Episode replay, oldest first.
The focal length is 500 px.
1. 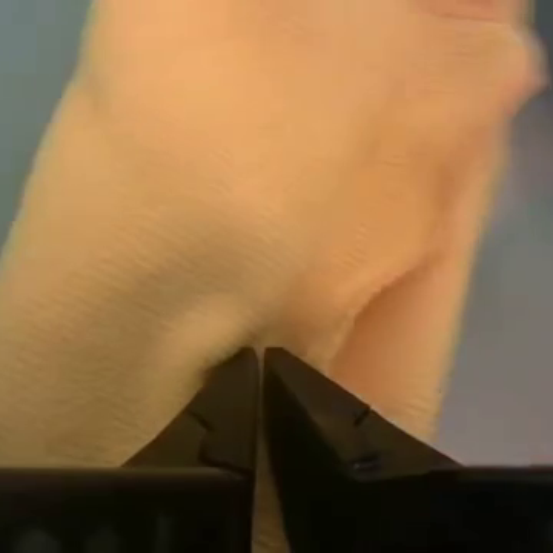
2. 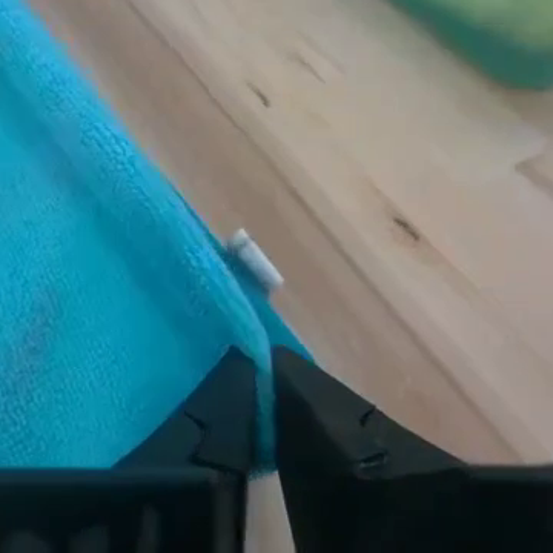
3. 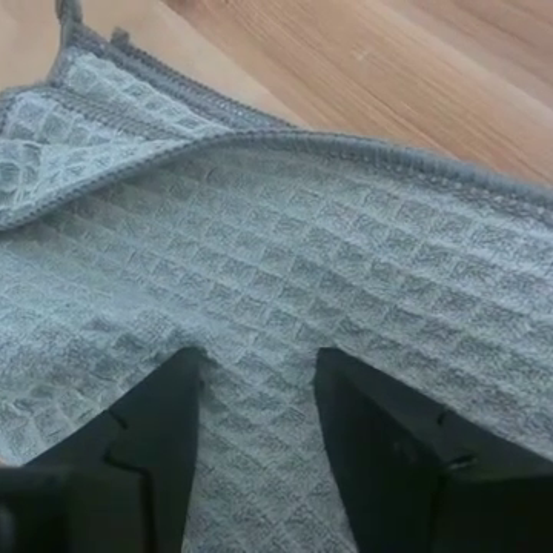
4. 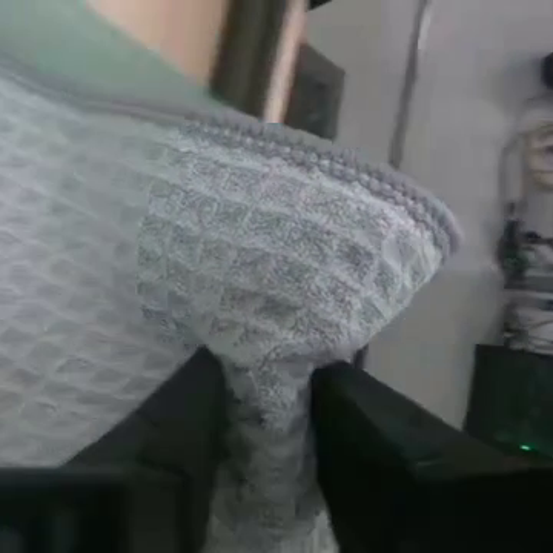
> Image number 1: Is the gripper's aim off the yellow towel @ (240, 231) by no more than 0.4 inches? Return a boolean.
false
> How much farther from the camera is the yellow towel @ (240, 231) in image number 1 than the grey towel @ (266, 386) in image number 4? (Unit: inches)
1.1 inches
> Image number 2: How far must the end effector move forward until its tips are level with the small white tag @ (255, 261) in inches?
2.2 inches
